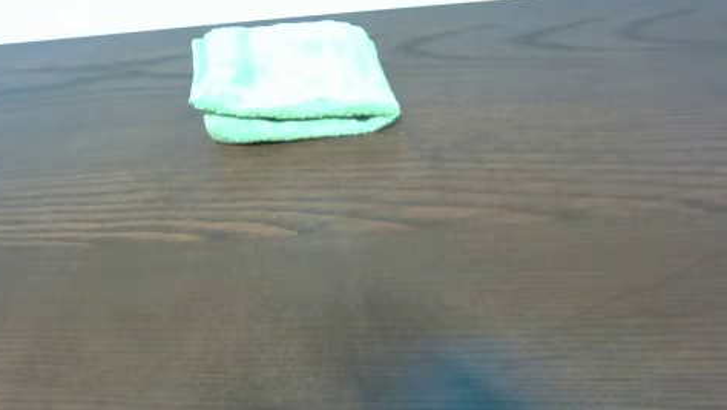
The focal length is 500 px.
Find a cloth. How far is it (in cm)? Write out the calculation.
Location: (289, 80)
Opposite edges: (193, 88), (382, 75)
Size in pixels = √((382 − 193)² + (88 − 75)²) = 189 px
Actual size ≈ 14.6 cm
Depth = focal length × actual size ÷ size in pixels = 500 × 14.6 ÷ 189 = 38.6 cm
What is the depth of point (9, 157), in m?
0.412
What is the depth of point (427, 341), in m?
0.254
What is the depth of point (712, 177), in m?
0.315
